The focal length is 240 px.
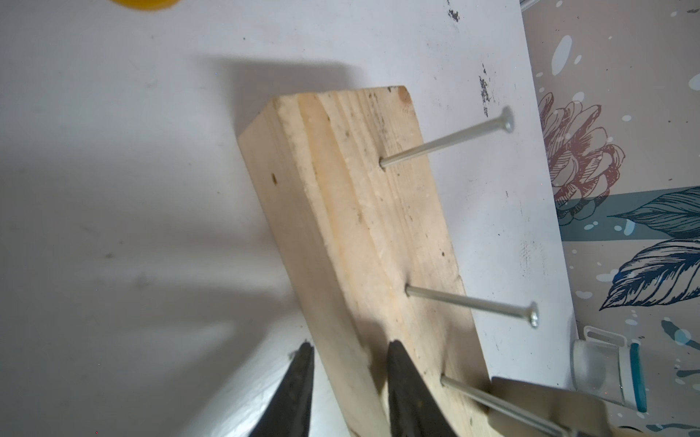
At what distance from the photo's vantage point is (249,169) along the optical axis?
10.7 centimetres

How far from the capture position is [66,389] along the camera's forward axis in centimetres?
6.9

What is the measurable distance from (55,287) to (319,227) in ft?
0.251

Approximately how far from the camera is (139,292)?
8.1cm

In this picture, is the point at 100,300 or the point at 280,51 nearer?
the point at 100,300

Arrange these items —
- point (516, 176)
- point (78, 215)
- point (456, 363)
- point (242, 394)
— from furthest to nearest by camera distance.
1. point (516, 176)
2. point (456, 363)
3. point (242, 394)
4. point (78, 215)

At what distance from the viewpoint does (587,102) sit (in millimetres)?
487

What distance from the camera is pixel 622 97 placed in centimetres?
45.0

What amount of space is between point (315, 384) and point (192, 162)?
108mm

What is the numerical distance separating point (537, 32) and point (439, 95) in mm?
513

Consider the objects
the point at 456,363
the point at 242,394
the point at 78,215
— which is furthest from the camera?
the point at 456,363

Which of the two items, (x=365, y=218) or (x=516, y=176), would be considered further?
(x=516, y=176)

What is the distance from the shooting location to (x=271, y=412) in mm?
63

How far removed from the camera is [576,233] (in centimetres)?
53.3

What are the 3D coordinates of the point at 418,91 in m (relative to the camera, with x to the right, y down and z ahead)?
(0.060, -0.097, 0.210)

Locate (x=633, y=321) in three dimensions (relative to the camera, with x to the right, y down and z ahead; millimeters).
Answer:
(566, 200, 488)

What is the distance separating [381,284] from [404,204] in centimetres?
3.6

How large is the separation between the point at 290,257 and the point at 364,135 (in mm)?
58

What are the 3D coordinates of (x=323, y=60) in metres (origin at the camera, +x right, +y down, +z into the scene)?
(-0.014, -0.083, 0.143)

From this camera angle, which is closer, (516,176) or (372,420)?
(372,420)

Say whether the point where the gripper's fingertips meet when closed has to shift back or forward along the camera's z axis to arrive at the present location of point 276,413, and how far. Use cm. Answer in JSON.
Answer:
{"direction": "back", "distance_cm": 3.3}

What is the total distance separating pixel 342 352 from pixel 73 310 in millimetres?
87

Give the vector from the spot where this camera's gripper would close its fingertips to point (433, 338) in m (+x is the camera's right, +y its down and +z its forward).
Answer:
(0.039, 0.003, 0.018)

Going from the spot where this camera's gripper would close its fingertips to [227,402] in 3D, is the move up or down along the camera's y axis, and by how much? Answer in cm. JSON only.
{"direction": "down", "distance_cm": 1.8}

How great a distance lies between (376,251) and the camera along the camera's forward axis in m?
0.098

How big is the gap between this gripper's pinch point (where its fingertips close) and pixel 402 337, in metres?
0.023

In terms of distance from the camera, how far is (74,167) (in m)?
0.074
